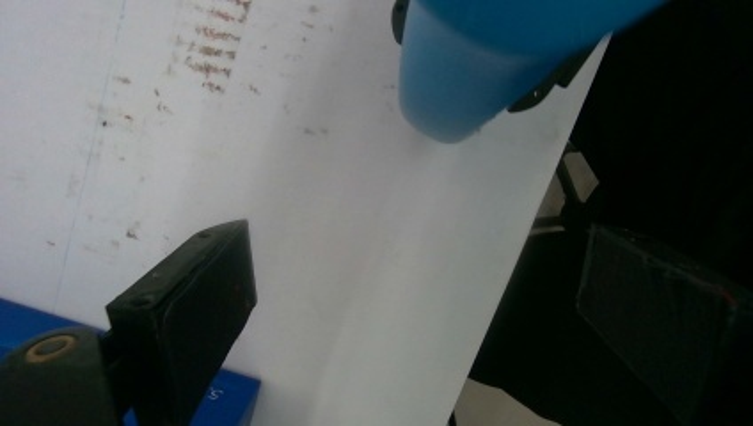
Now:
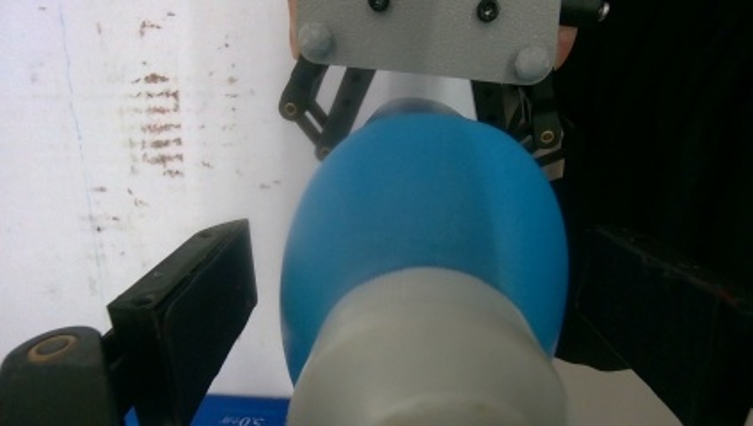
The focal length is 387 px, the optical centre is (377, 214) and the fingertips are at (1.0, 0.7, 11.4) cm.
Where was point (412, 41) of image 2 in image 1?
out of view
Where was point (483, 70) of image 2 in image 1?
out of view
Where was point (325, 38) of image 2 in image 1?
out of view
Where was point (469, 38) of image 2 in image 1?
out of view
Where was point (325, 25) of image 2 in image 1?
out of view
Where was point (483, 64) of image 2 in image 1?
out of view
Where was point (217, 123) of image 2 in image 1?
[282, 48]
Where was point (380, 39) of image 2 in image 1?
out of view
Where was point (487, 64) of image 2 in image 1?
out of view
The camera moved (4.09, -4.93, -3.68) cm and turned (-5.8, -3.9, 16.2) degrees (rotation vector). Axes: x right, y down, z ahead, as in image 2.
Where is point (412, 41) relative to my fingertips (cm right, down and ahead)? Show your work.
Same point in image 1: out of view, so can't triangulate
Depth by eye ≈ 14.1 cm
Right of the camera = (x − centre x) × depth ÷ focal length = (412 − 377) × 14.1 ÷ 387 = 1.3 cm
Down from the camera = (y − centre y) × depth ÷ focal length = (41 − 214) × 14.1 ÷ 387 = -6.3 cm
From the fingertips = (right, down, depth) − fingertips = (1.3, -6.3, 14.1) − (1.0, 0.7, 11.4) = (0.3, -7.0, 2.7) cm
Between the fingers? no
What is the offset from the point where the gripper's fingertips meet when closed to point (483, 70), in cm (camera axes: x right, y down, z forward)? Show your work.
Same point in image 1: out of view, so can't triangulate
Depth by eye ≈ 14.4 cm
Right of the camera = (x − centre x) × depth ÷ focal length = (483 − 377) × 14.4 ÷ 387 = 3.9 cm
Down from the camera = (y − centre y) × depth ÷ focal length = (70 − 214) × 14.4 ÷ 387 = -5.4 cm
From the fingertips = (right, down, depth) − fingertips = (3.9, -5.4, 14.4) − (1.0, 0.7, 11.4) = (2.9, -6.1, 3.0) cm
Between the fingers? no
